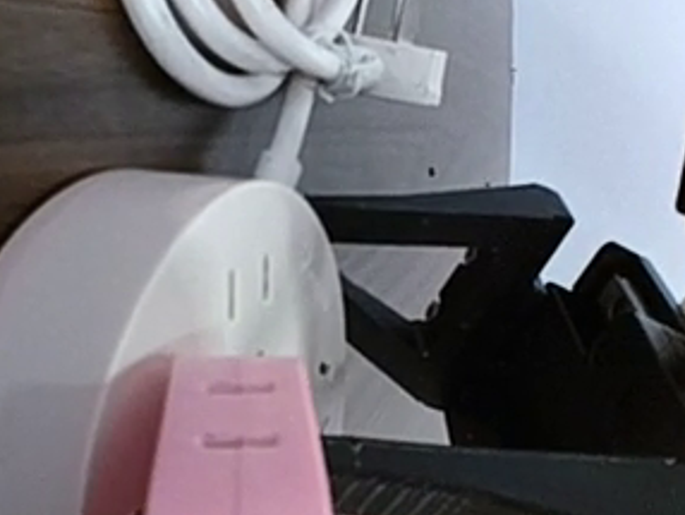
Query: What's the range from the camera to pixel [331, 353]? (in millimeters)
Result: about 154 millimeters
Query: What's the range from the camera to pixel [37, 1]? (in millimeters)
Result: about 115 millimeters
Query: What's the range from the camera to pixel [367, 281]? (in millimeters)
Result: about 271 millimeters
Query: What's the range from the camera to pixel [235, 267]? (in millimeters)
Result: about 119 millimeters
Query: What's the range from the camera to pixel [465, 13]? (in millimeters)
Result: about 442 millimeters
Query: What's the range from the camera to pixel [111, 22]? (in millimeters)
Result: about 134 millimeters
